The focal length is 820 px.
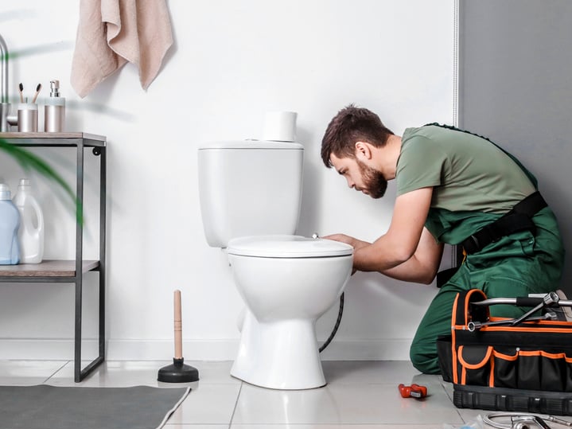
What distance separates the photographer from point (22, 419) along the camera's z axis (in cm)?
205

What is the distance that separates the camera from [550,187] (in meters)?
2.83

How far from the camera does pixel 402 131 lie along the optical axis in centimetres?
286

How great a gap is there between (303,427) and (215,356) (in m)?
0.88

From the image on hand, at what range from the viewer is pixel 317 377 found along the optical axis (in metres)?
2.45

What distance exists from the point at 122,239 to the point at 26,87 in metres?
0.63

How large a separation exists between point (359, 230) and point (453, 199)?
44 cm

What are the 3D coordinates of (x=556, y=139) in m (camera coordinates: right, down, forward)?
(0.92, -0.26, 2.82)

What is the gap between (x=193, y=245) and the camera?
2.85 meters

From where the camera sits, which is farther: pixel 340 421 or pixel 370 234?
pixel 370 234

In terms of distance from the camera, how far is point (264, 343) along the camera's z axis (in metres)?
2.46

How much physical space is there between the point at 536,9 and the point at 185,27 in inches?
47.4

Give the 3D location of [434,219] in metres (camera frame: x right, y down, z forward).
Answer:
(0.47, 0.01, 2.61)

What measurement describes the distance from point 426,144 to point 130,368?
4.01 feet

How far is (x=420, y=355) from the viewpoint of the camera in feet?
8.66

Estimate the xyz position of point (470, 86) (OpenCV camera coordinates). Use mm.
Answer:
(632, -440, 2821)

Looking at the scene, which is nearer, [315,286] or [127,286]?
[315,286]

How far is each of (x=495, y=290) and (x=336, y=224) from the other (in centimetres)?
65

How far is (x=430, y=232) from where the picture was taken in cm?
272

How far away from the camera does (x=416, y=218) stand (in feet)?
7.91

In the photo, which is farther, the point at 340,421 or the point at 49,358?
the point at 49,358
